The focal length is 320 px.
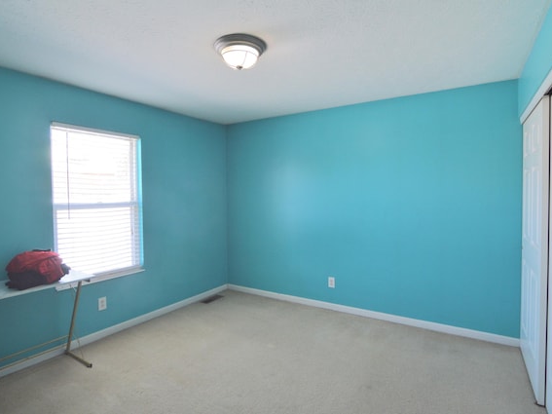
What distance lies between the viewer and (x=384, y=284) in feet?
11.6

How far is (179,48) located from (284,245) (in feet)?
8.91

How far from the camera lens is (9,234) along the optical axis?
2.55 metres

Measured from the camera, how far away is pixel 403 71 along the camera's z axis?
2660 millimetres

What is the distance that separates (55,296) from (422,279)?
3.51m

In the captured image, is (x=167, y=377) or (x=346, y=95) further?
(x=346, y=95)

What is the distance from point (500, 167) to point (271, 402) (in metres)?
2.78

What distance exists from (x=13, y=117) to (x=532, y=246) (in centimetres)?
415

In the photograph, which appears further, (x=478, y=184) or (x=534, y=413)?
(x=478, y=184)

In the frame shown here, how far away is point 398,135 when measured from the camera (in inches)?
133

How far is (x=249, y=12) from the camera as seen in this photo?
178 centimetres

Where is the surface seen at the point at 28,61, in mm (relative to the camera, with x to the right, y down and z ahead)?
(-1860, -1091, 2399)

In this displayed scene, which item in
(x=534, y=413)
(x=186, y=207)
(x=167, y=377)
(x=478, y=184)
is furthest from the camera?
(x=186, y=207)

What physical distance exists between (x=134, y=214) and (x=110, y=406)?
1922 mm

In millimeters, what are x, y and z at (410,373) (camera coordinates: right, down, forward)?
(1046, 1296, 2479)

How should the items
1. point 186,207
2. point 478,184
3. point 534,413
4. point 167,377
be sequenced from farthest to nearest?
point 186,207 → point 478,184 → point 167,377 → point 534,413

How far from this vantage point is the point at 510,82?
2.84 meters

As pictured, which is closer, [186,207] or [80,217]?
[80,217]

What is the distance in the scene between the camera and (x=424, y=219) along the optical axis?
3.28 metres

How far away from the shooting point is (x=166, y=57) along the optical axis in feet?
7.73

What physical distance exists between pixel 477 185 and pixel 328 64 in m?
1.82

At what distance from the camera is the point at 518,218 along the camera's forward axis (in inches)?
112

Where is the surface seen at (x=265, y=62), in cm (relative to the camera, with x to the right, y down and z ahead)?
(-8, -111, 246)
